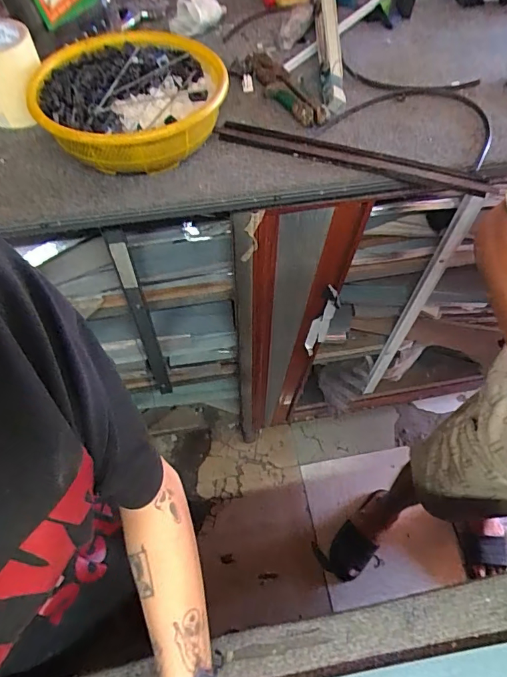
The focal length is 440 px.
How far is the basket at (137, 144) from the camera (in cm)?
55.5
